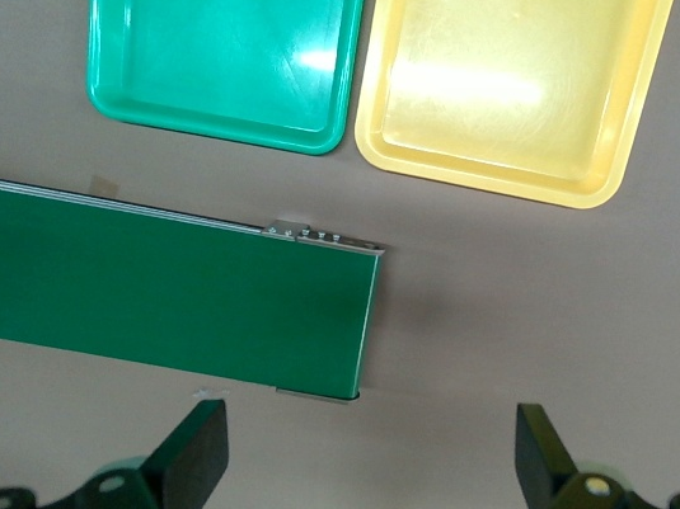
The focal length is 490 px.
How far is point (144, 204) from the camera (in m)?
0.520
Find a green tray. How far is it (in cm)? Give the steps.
Position in the image: (223, 31)
Endpoints: (89, 29), (354, 43)
Apparent size = √((354 - 89)² + (43 - 29)²) = 265 px
Real size ≈ 25.2 cm
Depth = focal length × real size / apparent size = 490 × 25.2 / 265 = 46.6 cm
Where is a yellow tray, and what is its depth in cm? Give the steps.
Position in the image: (516, 38)
Endpoints: (372, 24), (651, 72)
Apparent size = √((651 - 372)² + (72 - 24)²) = 283 px
Real size ≈ 26.4 cm
Depth = focal length × real size / apparent size = 490 × 26.4 / 283 = 45.7 cm
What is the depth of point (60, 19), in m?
0.482
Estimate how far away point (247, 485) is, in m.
0.591
